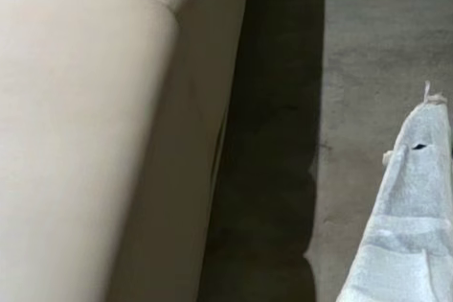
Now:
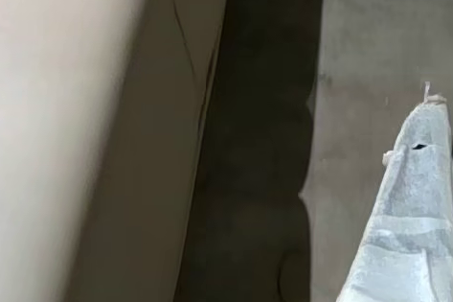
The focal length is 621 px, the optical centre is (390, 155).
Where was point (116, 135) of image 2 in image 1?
[143, 180]
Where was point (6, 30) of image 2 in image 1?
[47, 91]
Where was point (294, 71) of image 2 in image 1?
[297, 141]
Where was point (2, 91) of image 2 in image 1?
[44, 141]
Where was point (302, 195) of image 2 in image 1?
[307, 255]
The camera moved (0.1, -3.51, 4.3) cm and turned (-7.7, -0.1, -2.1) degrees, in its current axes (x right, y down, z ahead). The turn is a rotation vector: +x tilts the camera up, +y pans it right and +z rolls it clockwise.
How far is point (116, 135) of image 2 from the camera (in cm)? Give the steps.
In image 1: (143, 180)
Lens distortion: small
Without the rotation = (143, 180) rotated by (7.7, 0.1, 2.1) degrees = (144, 87)
Shift in y = 87 - 135 = -48 px
Pixels from centre = 87 - 155 = -68 px
Depth = (focal length * move down - pixels from centre * move ahead) / shift = (621 * (-3.51) - (-68) * 4.3) / (-48) = (-2179.71 - (-292.4)) / (-48) = -1887.31 / (-48) = 39.3 cm
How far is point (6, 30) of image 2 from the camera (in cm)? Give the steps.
In image 1: (47, 91)
Lens distortion: too large to triangulate
Estimated depth: about 39.6 cm
